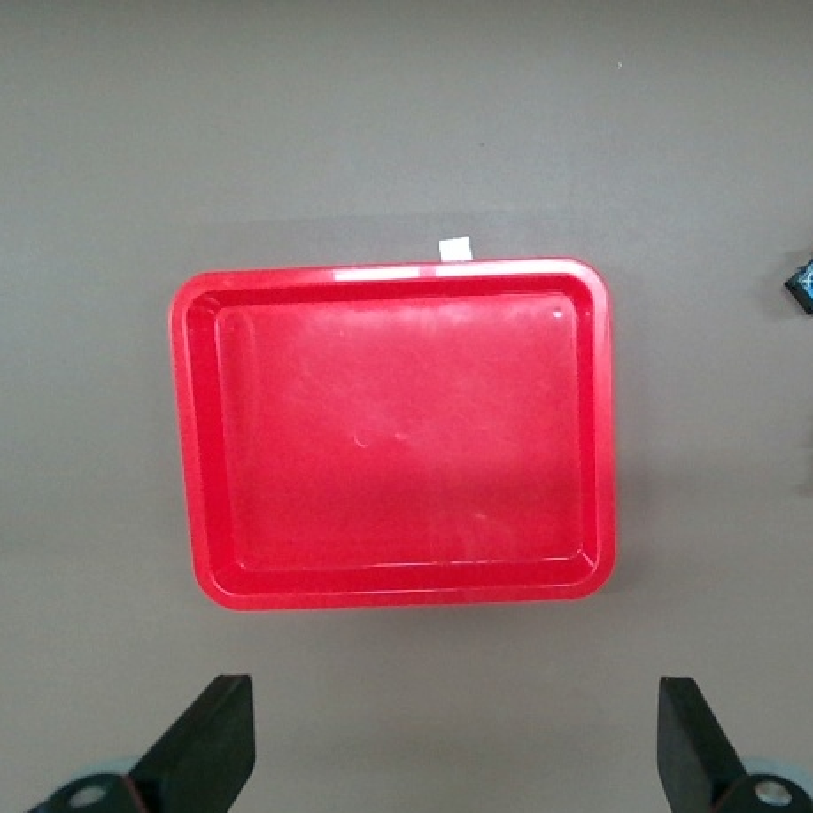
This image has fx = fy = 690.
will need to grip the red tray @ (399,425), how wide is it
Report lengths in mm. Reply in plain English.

The span of the red tray @ (399,425) from edge to edge is 328 millimeters.

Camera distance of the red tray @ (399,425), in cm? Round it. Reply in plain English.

The distance between the lens and the red tray @ (399,425) is 55 centimeters.

